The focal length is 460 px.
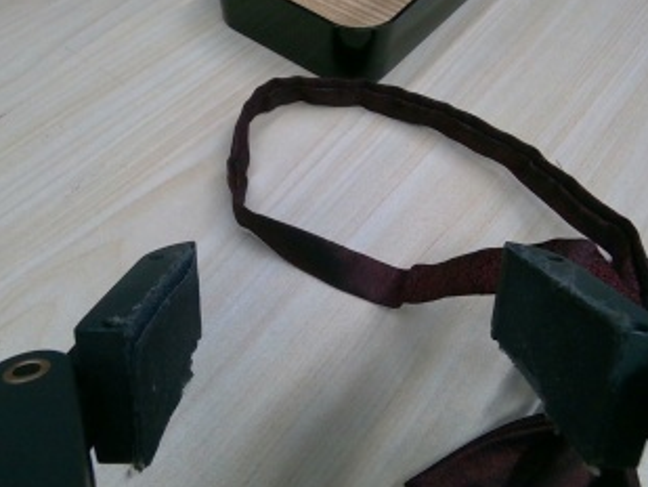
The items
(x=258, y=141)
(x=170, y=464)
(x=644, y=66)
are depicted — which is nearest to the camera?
(x=170, y=464)

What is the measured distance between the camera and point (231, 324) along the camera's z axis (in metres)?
0.15

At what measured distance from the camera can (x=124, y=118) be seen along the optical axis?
0.641 feet

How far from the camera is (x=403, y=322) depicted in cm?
15.5

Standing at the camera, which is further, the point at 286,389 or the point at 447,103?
the point at 447,103

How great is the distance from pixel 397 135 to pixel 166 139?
9.8cm

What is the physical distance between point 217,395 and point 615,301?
0.11 meters

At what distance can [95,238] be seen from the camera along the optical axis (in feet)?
0.55

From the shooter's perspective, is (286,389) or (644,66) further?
(644,66)

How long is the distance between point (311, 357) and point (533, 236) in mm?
95

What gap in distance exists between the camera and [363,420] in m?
0.14

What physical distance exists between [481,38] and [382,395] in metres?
0.18

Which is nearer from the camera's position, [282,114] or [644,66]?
[282,114]

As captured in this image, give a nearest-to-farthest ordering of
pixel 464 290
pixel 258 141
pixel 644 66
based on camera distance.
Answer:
pixel 464 290 < pixel 258 141 < pixel 644 66

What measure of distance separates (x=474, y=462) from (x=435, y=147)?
12.0 cm

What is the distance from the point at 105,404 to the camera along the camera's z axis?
6.6cm

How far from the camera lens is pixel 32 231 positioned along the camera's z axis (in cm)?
16.7

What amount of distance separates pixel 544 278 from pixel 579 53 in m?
0.19

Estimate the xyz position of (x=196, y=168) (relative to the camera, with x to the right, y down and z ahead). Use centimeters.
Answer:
(-5.2, -3.0, 18.3)

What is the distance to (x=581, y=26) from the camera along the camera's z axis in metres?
0.23

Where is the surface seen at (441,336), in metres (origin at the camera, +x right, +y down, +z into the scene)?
(0.039, 0.031, 0.153)

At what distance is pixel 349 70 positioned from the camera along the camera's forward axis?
0.20 m

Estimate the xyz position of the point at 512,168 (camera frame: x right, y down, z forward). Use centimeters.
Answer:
(7.6, -3.0, 18.7)
